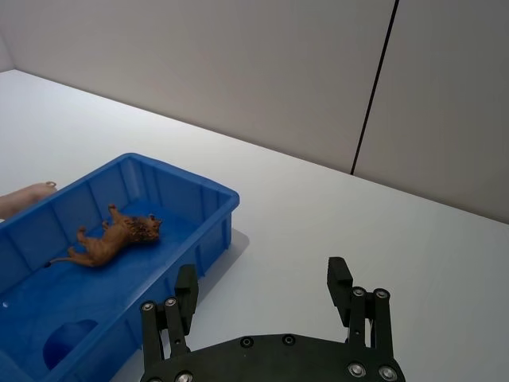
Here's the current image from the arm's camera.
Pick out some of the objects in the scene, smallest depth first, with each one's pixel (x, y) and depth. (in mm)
1. blue ball: [67, 336], 242 mm
2. blue plastic bin: [37, 302], 313 mm
3. brown lion figurine: [125, 231], 367 mm

